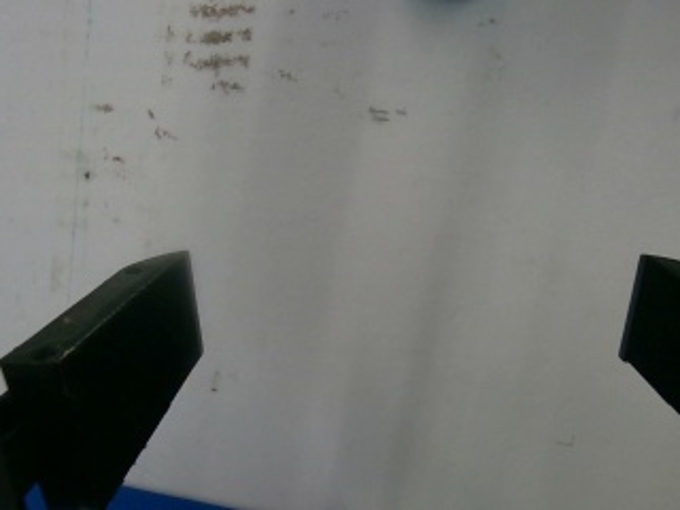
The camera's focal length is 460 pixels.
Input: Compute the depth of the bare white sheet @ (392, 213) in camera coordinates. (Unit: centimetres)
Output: 20.1 centimetres
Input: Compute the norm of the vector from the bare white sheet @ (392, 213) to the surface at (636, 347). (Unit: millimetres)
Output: 123 millimetres
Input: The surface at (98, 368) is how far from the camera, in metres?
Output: 0.067 metres
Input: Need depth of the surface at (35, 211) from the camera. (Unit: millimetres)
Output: 224 millimetres
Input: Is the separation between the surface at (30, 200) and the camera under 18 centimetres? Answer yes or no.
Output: No
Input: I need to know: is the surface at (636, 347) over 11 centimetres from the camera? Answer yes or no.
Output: No
